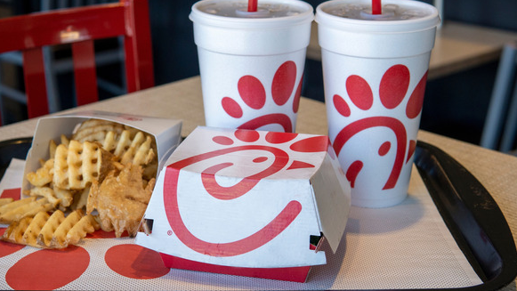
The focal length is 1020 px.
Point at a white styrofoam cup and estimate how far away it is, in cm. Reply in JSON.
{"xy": [375, 94], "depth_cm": 76.3}
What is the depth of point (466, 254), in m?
0.75
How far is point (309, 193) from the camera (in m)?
0.67
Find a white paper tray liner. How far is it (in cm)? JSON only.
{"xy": [354, 266], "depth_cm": 72.5}
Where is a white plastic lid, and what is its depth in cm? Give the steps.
Location: (372, 20)
Endpoints: (316, 14), (440, 20)
Apparent span = √((440 - 316)² + (20 - 14)²) = 124 px
Actual span ≈ 9.0 cm
Distance from the camera = focal length × actual span / apparent span = 1020 × 9.0 / 124 = 74.0 cm
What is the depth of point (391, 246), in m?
0.75
